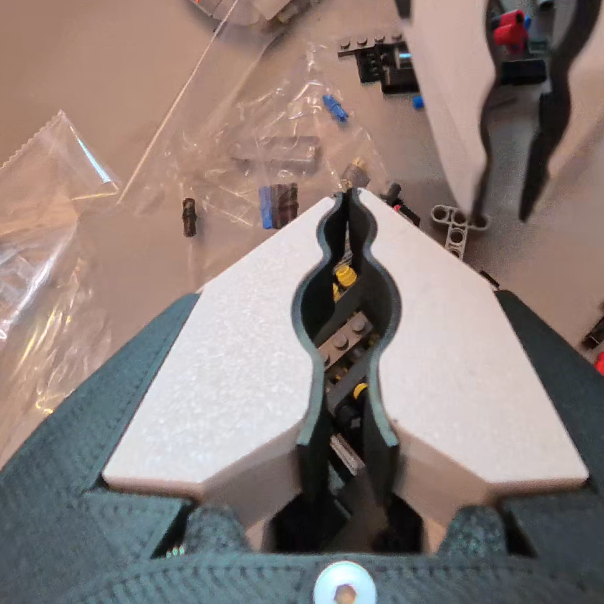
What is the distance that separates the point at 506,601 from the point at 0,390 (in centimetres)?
20.0

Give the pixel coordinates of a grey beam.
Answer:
[457, 224]

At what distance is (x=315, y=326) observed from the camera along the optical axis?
0.11m

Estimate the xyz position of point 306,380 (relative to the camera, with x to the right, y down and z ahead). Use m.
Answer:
(0.001, 0.011, 0.079)

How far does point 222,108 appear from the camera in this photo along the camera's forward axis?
226 millimetres

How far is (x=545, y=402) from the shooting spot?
0.07 meters

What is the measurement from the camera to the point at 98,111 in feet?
0.78

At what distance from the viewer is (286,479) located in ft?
0.25

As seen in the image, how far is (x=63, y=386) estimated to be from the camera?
0.686 ft

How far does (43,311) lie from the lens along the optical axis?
0.21 m

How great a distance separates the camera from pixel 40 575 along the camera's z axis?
0.201 ft

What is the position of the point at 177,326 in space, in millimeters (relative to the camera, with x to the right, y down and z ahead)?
(-21, 3, 91)

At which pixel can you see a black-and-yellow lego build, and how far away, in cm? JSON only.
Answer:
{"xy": [344, 336], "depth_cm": 18.2}

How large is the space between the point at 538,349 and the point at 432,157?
0.471ft
